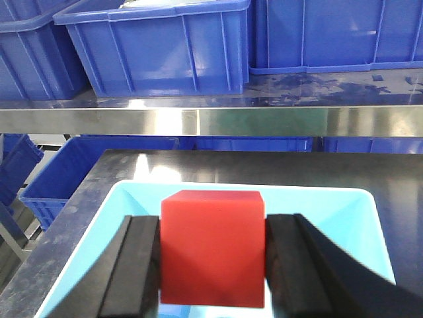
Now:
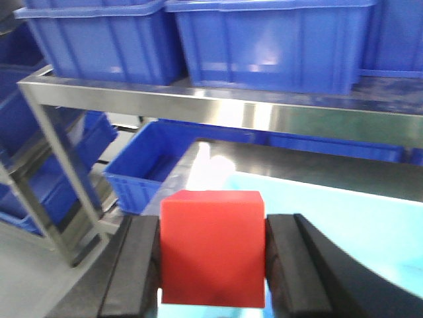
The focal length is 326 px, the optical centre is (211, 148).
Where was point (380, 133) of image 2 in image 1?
[270, 126]
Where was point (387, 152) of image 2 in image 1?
[301, 142]
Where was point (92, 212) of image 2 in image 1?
[13, 241]
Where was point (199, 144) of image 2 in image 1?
[109, 155]
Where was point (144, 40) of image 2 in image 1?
[36, 55]
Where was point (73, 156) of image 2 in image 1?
out of view
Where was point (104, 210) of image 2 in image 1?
[28, 237]
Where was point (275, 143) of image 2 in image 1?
[202, 146]
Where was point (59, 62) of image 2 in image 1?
out of view
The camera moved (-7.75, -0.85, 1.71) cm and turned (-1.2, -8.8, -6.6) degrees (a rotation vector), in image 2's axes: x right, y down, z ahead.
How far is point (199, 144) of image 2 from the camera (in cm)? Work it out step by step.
Match in image 1: (109, 155)
Lens distortion: small
With the camera's turn undone = (109, 155) rotated by (1.2, 8.8, 6.6) degrees = (162, 140)
Disparity in x = 162 - 199 = -37 px
Pixels from centre = 162 - 211 = -49 px
Depth = (focal length × move right - pixels from centre × move ahead) / disparity = (326 × (-7.75) - (-49) × 1.71) / (-37) = (-2526.5 - (-83.79)) / (-37) = -2442.71 / (-37) = 66.0 cm
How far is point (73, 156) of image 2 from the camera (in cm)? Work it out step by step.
Match in image 1: out of view, so can't triangulate
Depth ≈ 92.1 cm
